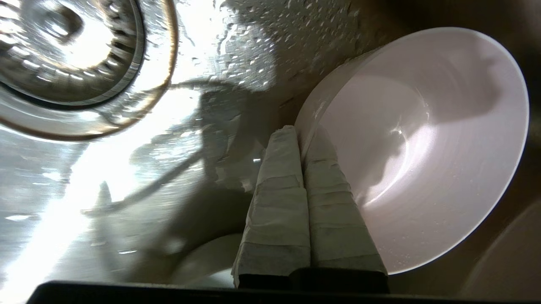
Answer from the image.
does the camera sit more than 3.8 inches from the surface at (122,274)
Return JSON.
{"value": true}
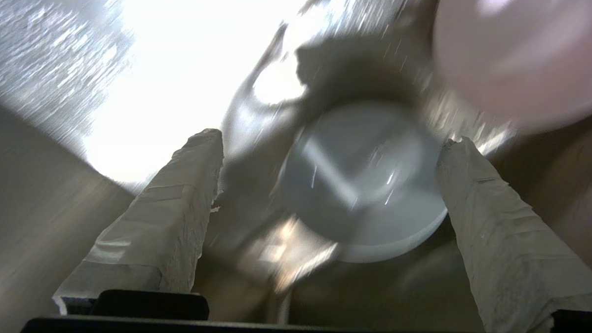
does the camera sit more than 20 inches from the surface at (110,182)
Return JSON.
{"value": false}
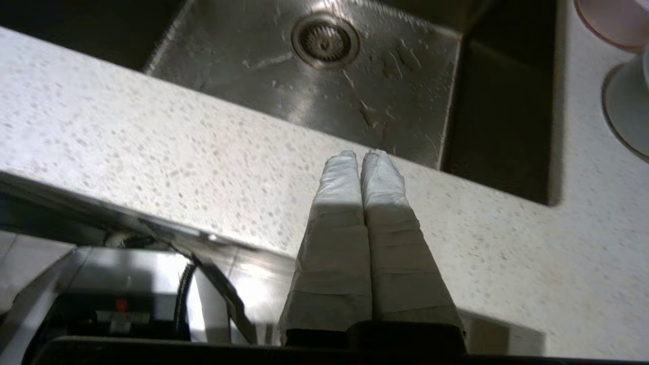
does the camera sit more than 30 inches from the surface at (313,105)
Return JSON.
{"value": false}
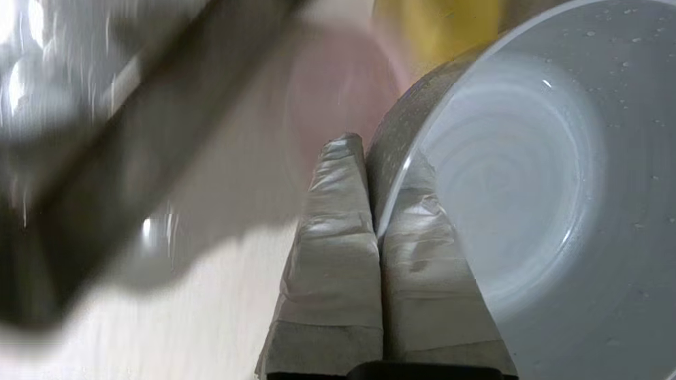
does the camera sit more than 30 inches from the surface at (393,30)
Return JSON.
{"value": false}
